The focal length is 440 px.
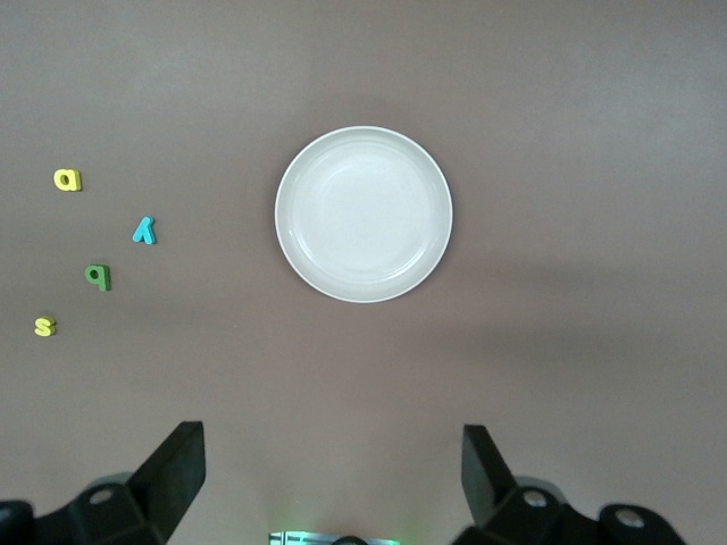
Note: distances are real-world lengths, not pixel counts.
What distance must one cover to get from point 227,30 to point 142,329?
37.2 cm

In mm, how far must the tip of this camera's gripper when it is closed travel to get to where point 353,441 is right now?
466

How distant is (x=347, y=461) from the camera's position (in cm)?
60.8

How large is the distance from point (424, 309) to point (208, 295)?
0.880 feet

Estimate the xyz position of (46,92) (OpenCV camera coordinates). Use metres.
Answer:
(-0.356, -0.202, 0.483)

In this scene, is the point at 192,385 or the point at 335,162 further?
the point at 192,385

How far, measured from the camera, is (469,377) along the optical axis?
56.7cm

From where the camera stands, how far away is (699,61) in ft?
1.52

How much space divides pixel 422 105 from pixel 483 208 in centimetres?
13.5

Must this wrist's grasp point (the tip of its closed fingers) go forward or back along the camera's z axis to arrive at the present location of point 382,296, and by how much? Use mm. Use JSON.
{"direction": "forward", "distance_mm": 355}

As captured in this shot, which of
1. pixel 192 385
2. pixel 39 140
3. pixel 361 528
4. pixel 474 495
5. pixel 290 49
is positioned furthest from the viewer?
pixel 361 528

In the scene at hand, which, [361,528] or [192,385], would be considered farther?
[361,528]

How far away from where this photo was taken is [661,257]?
51.8cm

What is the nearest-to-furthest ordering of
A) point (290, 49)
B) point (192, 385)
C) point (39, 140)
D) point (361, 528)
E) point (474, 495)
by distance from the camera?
point (474, 495)
point (290, 49)
point (39, 140)
point (192, 385)
point (361, 528)

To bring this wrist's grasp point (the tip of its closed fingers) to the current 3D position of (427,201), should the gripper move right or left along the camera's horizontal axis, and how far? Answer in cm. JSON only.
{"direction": "right", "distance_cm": 8.0}

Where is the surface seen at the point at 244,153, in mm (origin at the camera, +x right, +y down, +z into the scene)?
(-138, -137, 498)

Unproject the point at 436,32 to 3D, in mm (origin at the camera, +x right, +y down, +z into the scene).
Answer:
(74, -255, 460)

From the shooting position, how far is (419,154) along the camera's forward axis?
47.4cm

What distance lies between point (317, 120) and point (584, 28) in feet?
0.97

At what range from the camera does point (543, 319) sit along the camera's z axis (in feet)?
1.78

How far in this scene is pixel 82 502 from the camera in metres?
0.10

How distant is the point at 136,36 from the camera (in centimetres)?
46.7

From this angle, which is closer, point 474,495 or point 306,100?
point 474,495

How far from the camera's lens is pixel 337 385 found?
57.5 centimetres

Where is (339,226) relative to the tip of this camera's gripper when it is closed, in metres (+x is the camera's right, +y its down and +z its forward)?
(-0.021, -0.116, 0.350)

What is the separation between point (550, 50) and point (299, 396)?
505 millimetres

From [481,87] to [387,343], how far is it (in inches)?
12.45
